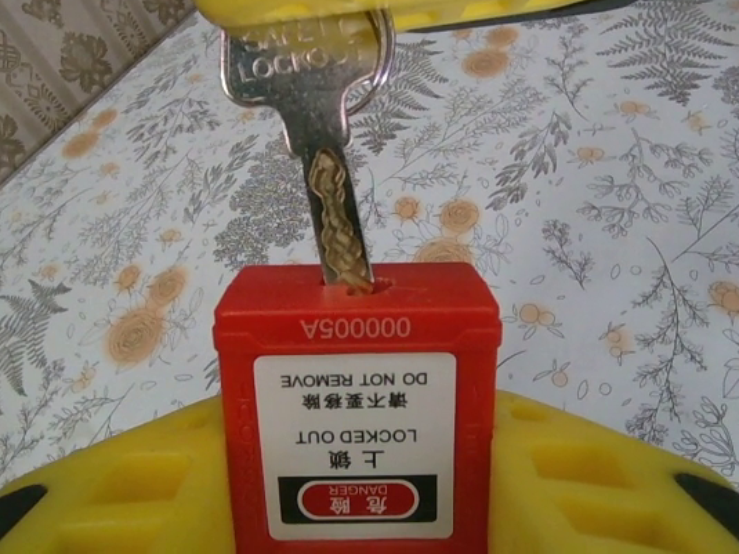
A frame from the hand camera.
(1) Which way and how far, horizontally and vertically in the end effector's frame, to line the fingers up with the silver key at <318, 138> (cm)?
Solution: left 0.6, up 4.8
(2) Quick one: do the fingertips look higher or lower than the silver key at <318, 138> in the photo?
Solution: Lower.
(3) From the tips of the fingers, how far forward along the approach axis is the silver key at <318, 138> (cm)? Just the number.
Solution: 0.7
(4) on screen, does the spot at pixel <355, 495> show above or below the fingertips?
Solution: Below.
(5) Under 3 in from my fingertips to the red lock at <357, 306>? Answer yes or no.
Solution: Yes.
